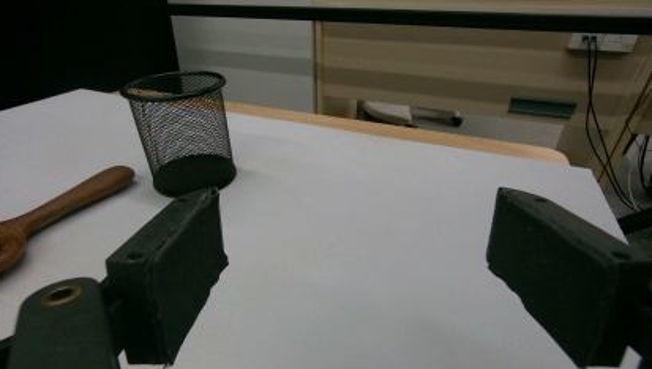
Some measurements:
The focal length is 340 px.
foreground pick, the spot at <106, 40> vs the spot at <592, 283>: the spot at <592, 283>
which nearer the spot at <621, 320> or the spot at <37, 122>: the spot at <621, 320>
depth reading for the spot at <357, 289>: 23 centimeters
